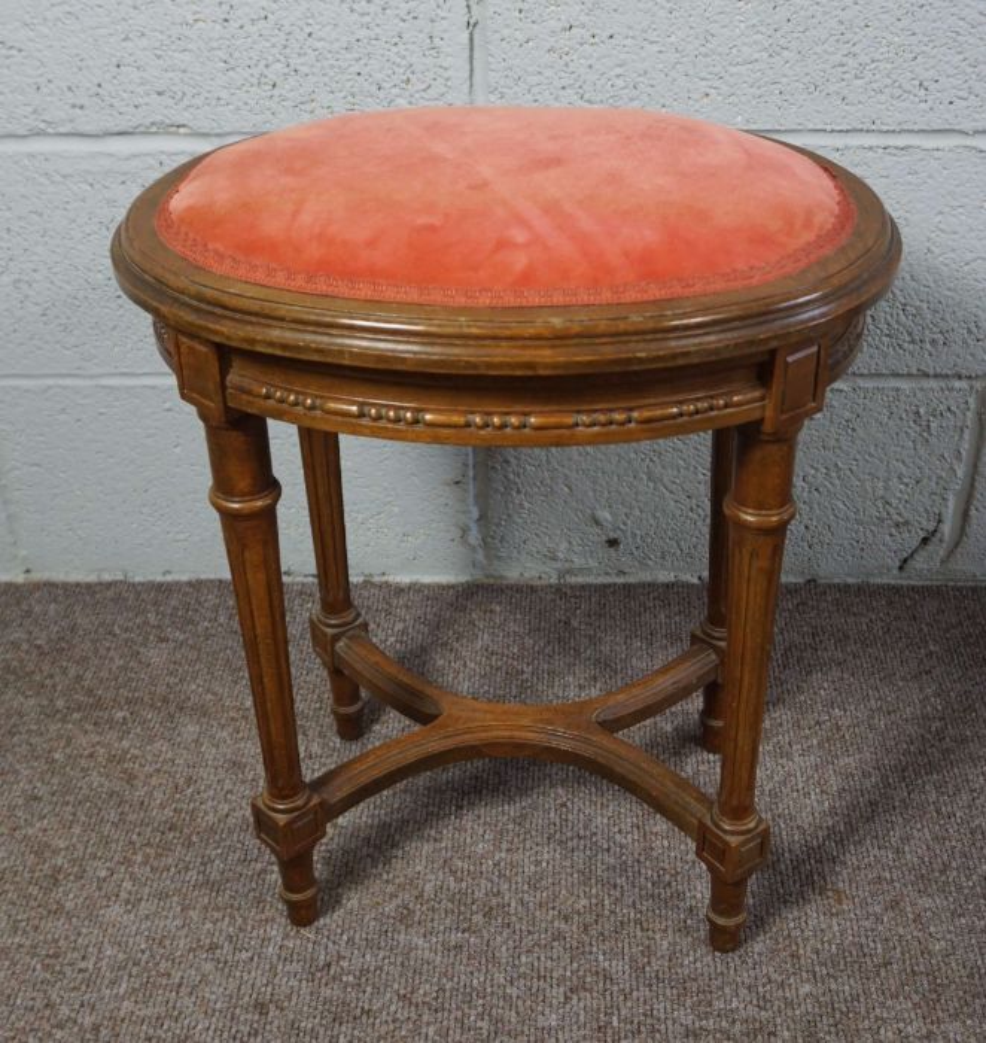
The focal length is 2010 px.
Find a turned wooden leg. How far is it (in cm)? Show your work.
Position in the image: (748, 671)
Opposite edges: (726, 948), (761, 429)
Apparent span = √((761 - 726)² + (948 - 429)²) = 520 px
Actual span ≈ 35.1 cm
Depth = focal length · actual span / apparent span = 2010 · 35.1 / 520 = 135.7 cm
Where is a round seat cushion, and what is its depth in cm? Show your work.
Position in the image: (507, 207)
Opposite edges: (161, 207), (852, 207)
Apparent span = 852 - 161 = 691 px
Actual span ≈ 43.2 cm
Depth = focal length · actual span / apparent span = 2010 · 43.2 / 691 = 125.7 cm
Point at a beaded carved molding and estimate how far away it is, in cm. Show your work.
Position in the image: (493, 419)
Opposite edges: (230, 388), (761, 401)
Apparent span = √((761 - 230)² + (401 - 388)²) = 531 px
Actual span ≈ 32.1 cm
Depth = focal length · actual span / apparent span = 2010 · 32.1 / 531 = 121.5 cm
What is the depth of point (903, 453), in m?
1.919
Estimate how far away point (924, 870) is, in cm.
159.6
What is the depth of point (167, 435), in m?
1.939
